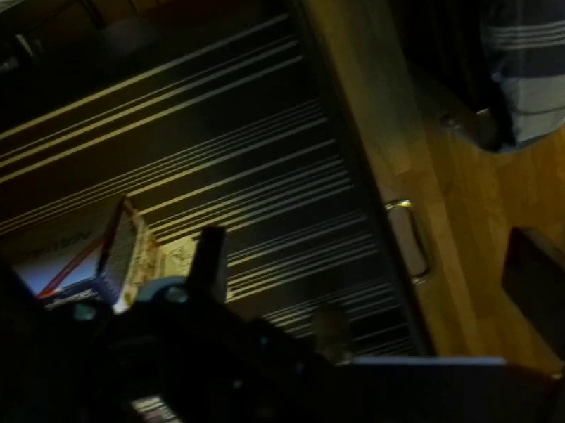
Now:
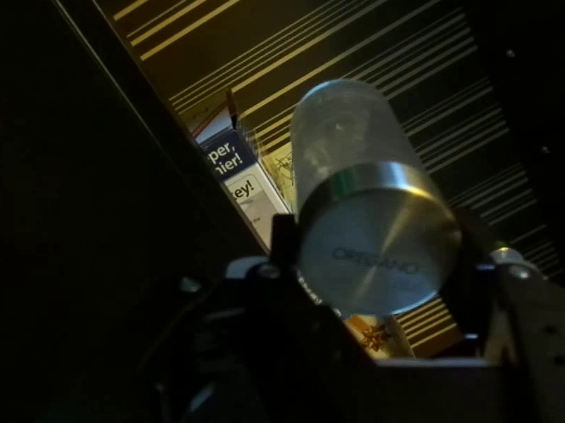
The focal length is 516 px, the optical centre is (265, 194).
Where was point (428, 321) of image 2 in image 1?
hidden
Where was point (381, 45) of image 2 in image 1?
[265, 175]
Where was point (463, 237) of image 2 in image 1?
on the gripper
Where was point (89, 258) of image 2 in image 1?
out of view
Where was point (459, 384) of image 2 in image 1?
on the gripper
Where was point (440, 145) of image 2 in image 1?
[313, 255]
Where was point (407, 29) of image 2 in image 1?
[288, 165]
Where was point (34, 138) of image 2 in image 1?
out of view
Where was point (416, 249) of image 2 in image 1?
moved
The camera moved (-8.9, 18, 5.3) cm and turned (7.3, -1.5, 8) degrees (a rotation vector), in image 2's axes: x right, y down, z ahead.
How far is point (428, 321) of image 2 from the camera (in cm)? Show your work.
Match in image 1: hidden, so can't triangulate
Estimated depth ≈ 59.0 cm
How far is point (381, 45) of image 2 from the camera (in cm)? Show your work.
Match in image 1: (265, 175)
Lens distortion: small
Corrected for the turn = (265, 175) rotated by (-7.3, 1.5, -8) degrees = (280, 240)
Parallax in y = 240 - 45 = 195 px
Pixels from centre = 240 - 194 = 46 px
Depth = (focal length * move down - pixels from centre * move ahead) / parallax = (516 * 18 - 46 * 5.3) / 195 = (9288 - 243.8) / 195 = 9044.2 / 195 = 46.4 cm
